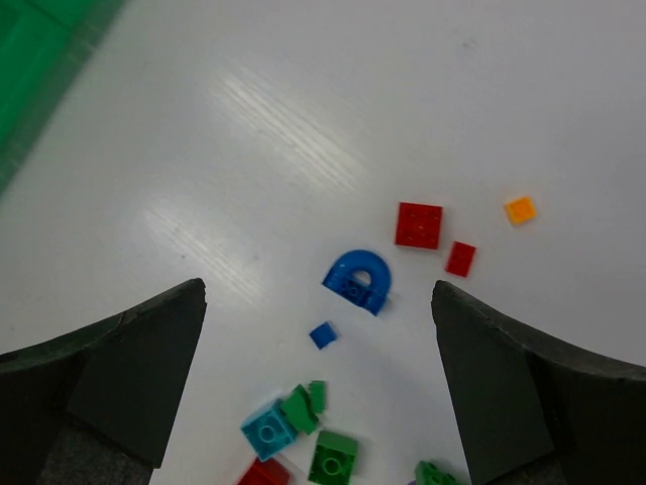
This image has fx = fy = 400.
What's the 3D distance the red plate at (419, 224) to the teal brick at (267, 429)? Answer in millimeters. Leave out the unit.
195

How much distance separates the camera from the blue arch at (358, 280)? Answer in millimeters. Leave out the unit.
304

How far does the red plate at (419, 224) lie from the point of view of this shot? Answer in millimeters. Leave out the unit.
287

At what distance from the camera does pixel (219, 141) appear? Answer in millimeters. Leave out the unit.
324

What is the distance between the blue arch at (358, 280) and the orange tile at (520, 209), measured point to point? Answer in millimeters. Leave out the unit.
130

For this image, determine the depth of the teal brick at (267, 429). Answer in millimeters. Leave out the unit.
306

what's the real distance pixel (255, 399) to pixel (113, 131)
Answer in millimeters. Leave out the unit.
256

